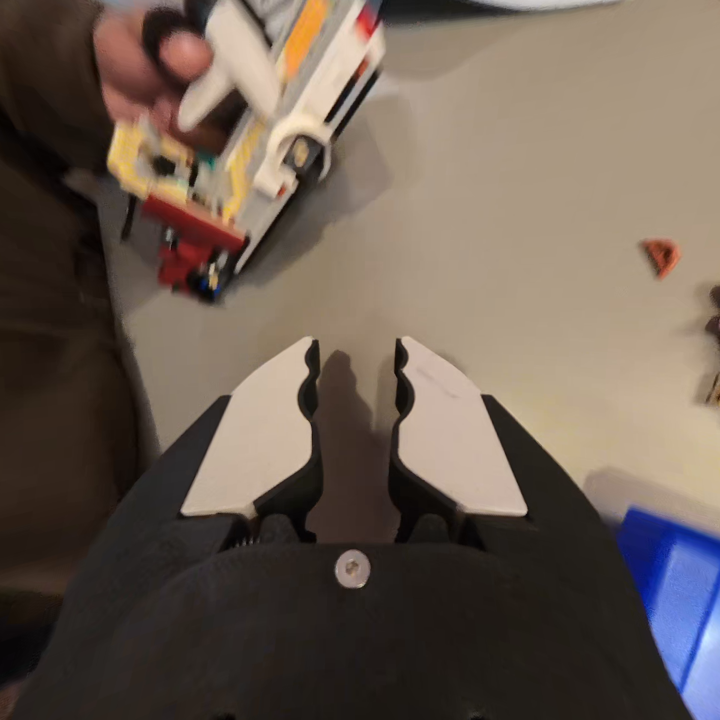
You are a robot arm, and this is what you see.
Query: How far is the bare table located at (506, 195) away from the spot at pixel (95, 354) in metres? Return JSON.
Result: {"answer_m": 0.314}
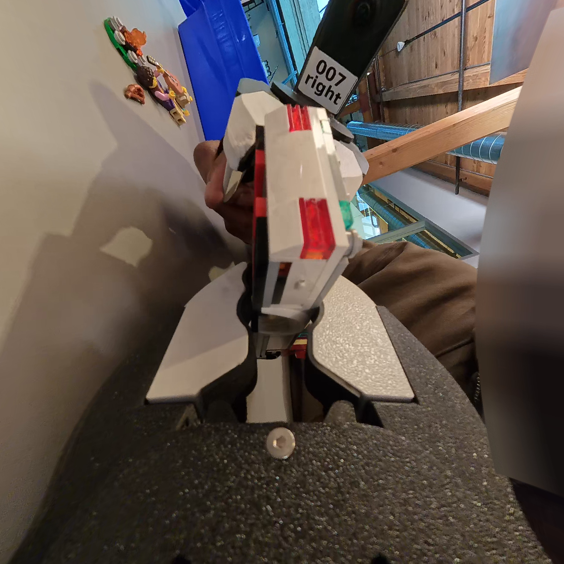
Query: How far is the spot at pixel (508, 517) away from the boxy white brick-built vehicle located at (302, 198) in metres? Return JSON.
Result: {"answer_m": 0.077}
